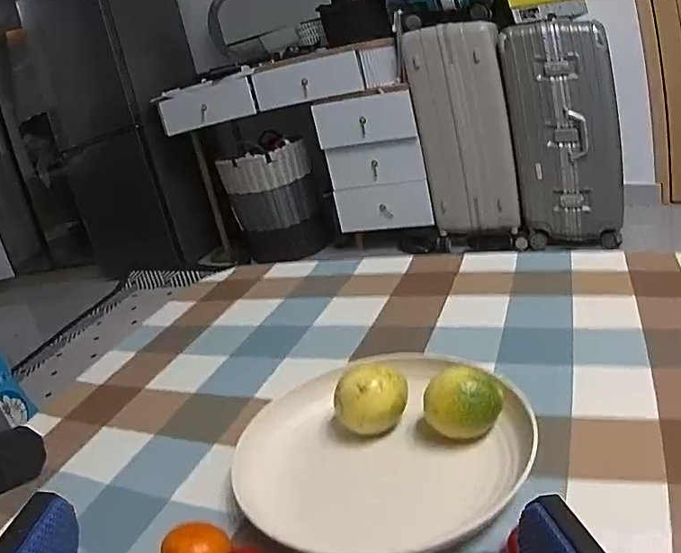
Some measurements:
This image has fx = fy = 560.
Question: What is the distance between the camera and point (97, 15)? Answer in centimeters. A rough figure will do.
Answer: 191 centimeters, roughly.

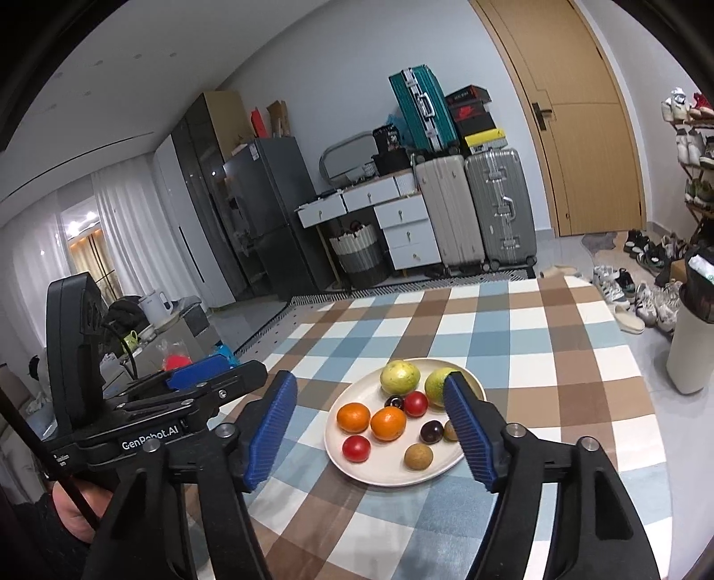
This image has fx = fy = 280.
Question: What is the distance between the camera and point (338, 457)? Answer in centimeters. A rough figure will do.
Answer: 28 centimeters, roughly.

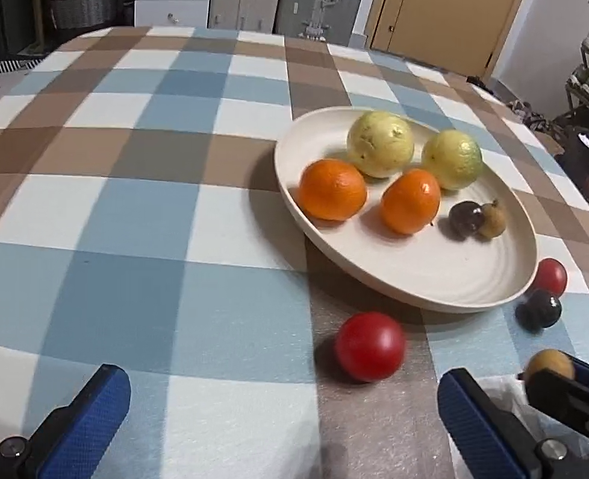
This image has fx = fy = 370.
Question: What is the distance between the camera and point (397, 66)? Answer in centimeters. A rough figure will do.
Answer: 51 centimeters, roughly.

